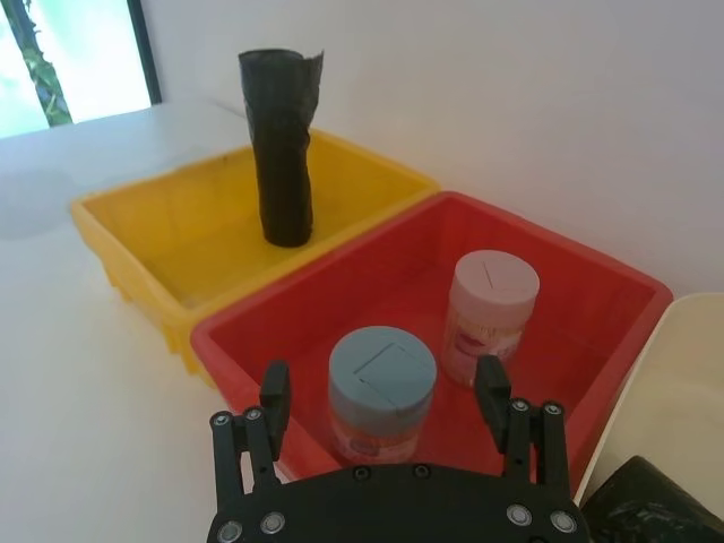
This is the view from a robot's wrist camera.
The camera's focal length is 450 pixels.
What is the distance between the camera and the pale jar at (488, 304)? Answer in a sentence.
The depth is 9.3in.

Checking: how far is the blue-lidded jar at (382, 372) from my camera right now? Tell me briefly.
Close to 7.6in.

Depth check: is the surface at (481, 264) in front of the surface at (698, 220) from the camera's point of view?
Yes.

